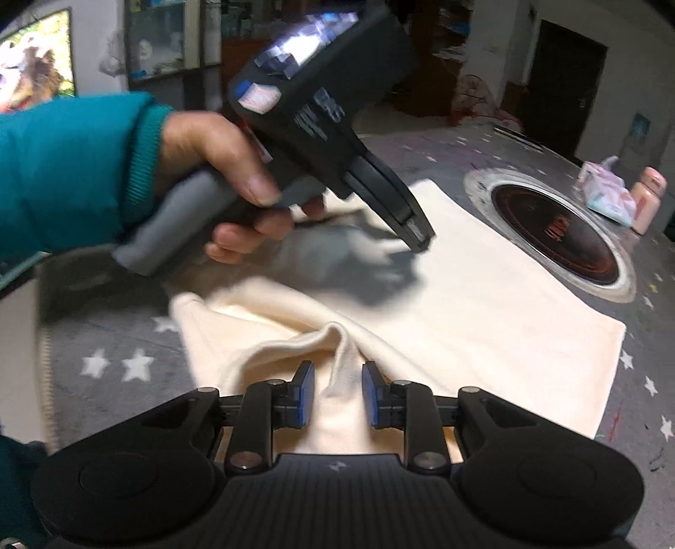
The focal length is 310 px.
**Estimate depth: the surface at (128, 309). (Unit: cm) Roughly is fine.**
20 centimeters

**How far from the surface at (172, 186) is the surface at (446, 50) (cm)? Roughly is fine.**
421 centimeters

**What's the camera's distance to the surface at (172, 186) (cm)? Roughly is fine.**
16 centimeters

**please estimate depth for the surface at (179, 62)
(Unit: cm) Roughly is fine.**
116 centimeters

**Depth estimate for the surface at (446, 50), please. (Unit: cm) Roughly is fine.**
284 centimeters

